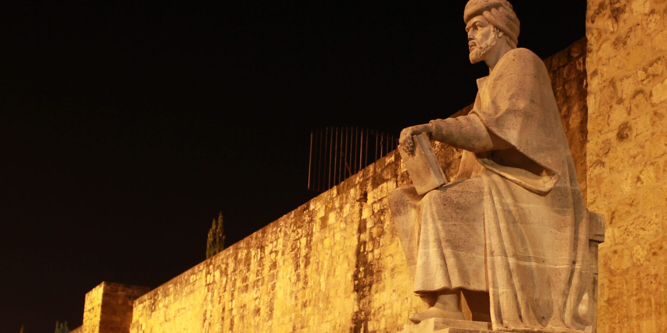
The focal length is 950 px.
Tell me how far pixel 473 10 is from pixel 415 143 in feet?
2.32

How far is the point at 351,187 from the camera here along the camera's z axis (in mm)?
9023

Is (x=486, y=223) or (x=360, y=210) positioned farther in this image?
(x=360, y=210)

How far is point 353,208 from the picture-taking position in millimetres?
8969

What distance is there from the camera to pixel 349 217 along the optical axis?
29.6 ft

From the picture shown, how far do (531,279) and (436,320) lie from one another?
416mm

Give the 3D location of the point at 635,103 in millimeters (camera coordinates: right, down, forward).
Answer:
(1678, -351, 5281)

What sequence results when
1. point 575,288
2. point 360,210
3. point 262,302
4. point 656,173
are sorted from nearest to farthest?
point 575,288 → point 656,173 → point 360,210 → point 262,302

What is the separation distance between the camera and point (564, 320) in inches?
137

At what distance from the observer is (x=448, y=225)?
3.54 m

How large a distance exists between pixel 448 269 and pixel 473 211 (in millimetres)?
253

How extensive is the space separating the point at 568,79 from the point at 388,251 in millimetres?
2635

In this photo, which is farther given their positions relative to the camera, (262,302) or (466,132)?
(262,302)

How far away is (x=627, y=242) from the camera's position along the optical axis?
515 cm

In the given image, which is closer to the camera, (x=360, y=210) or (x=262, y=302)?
(x=360, y=210)

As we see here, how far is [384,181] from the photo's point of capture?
8.38 meters

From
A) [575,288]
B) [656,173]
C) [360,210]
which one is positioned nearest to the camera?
[575,288]

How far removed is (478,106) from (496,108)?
0.36 m

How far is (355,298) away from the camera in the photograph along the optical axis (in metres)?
8.66

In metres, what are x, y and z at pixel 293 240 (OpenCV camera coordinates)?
(-0.43, 0.80, 10.29)

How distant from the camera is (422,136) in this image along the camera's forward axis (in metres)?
3.62

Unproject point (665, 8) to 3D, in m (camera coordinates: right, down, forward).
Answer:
(1.81, -0.86, 5.19)

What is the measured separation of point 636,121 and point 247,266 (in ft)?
23.2
